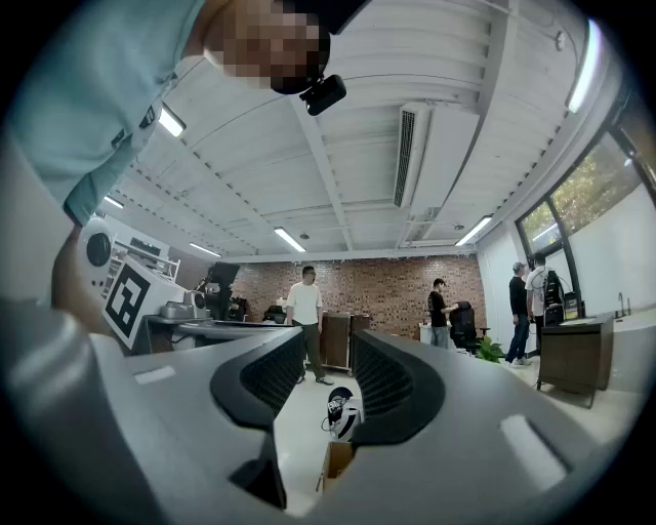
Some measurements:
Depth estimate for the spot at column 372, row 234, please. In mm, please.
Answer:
3683
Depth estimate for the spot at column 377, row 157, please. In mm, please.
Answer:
1747
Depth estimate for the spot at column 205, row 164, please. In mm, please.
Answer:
1843
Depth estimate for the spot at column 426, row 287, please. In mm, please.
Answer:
3492
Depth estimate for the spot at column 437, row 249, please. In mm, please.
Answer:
3644
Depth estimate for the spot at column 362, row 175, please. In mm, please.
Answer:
2093
